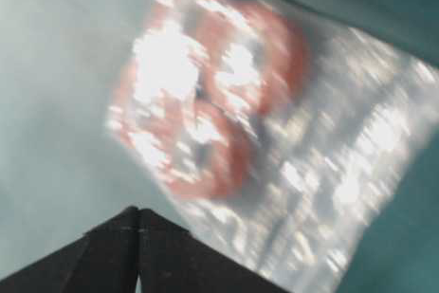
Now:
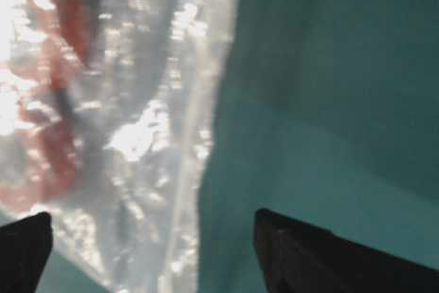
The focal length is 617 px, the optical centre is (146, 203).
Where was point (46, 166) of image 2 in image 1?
[225, 170]
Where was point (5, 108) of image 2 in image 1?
[206, 114]
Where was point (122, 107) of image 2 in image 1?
[314, 143]
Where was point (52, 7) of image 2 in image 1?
[284, 48]
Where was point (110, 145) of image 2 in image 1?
[289, 168]
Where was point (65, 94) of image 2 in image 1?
[265, 119]
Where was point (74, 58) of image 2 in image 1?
[285, 93]
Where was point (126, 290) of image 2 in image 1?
hidden
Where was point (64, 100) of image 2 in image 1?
[263, 123]
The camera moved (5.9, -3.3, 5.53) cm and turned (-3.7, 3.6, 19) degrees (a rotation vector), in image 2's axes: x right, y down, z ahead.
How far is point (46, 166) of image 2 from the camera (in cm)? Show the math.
Match in image 1: (225, 170)
Lens distortion: small
With the camera's turn undone = (225, 170) rotated by (3.7, -3.6, -19) degrees = (165, 113)
Disparity in x = 165 - 46 = 119 px
Pixels from centre = 165 - 146 = 19 px
Depth = (focal length · move right - pixels from centre · move ahead) / disparity = (617 · 5.9 - 19 · 5.53) / 119 = (3640.3 - 105.07) / 119 = 3535.23 / 119 = 29.7 cm
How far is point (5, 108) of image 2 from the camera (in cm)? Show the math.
Match in image 1: (206, 114)
Lens distortion: small
With the camera's turn undone = (206, 114) rotated by (3.7, -3.6, -19) degrees = (129, 65)
Disparity in x = 129 - 5 = 124 px
Pixels from centre = 129 - 146 = -17 px
Depth = (focal length · move right - pixels from centre · move ahead) / disparity = (617 · 5.9 - (-17) · 5.53) / 124 = (3640.3 - (-94.01)) / 124 = 3734.31 / 124 = 30.1 cm
